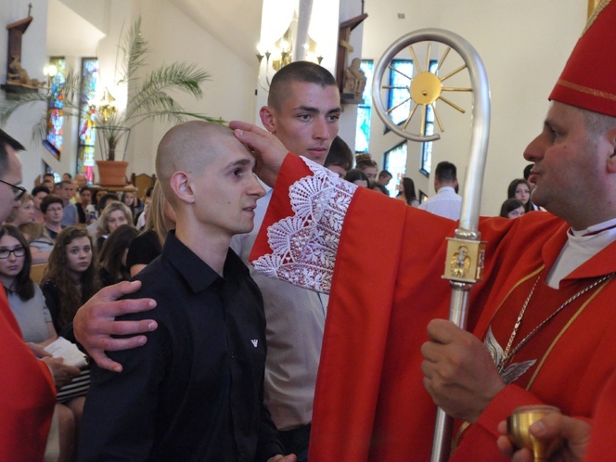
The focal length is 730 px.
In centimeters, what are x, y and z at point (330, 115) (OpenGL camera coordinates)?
(8, 39, -248)

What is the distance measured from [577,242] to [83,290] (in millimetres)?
3536

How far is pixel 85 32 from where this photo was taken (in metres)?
17.1

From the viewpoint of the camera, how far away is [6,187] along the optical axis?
2552 mm

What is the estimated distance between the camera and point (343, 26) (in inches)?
361

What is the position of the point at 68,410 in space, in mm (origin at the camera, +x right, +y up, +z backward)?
(-905, -678, -2768)

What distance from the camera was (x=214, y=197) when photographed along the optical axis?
1.86m

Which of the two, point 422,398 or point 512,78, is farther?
point 512,78

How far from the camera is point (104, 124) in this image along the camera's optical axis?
14730 millimetres

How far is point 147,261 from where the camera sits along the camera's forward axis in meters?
3.41

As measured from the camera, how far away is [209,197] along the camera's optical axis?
6.11ft

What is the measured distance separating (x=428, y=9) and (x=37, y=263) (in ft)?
35.4

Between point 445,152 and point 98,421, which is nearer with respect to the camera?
point 98,421

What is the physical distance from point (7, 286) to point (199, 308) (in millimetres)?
2603

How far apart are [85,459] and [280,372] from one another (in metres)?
0.71

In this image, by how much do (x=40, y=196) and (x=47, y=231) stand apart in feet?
5.85

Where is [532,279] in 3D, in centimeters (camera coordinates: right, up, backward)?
(54, -12, -174)

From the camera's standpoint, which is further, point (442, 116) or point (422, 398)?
point (442, 116)

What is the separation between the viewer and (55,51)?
1894 centimetres

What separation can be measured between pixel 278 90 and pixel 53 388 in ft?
3.96

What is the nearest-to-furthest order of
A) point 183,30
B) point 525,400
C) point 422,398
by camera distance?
point 525,400 < point 422,398 < point 183,30

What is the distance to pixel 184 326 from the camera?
1.72 m

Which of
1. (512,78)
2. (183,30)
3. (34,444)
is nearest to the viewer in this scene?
(34,444)
